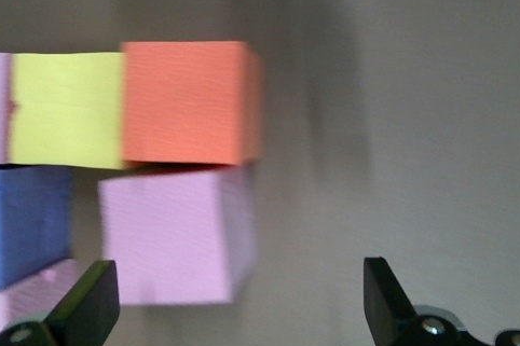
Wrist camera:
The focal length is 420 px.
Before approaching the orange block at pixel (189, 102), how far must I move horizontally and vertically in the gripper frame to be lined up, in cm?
It's 2.7 cm left and 5.9 cm up in the gripper's frame.
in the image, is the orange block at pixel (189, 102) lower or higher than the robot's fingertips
In the image, the orange block at pixel (189, 102) appears higher than the robot's fingertips.
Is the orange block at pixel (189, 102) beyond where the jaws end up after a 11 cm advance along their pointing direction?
No
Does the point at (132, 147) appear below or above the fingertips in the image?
The point at (132, 147) appears above the fingertips in the image.
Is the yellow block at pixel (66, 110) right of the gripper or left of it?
Hmm, left.
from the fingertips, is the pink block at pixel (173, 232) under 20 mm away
No
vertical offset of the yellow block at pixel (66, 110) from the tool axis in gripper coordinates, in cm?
The gripper should go 5.4 cm up.
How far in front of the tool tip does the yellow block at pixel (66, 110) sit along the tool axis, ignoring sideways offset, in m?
Looks like 0.057 m.
